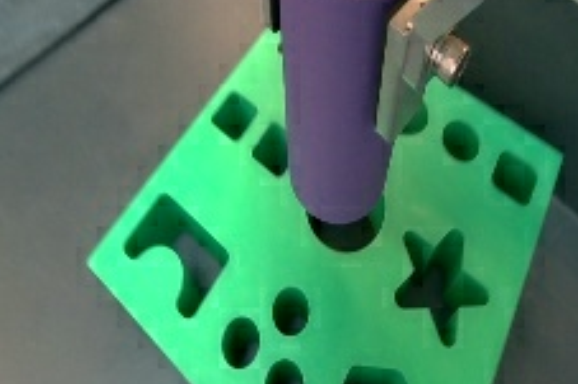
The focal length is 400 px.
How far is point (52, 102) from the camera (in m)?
0.360
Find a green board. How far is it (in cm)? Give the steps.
Pixel: (439, 245)
Edge pixels: (132, 204), (510, 325)
Size in pixels = sqrt((510 - 132)^2 + (325 - 204)^2) = 397 px
Real size ≈ 24.2 cm
Depth = focal length * real size / size in pixels = 400 * 24.2 / 397 = 24.4 cm
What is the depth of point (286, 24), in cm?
13.7
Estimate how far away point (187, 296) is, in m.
0.251
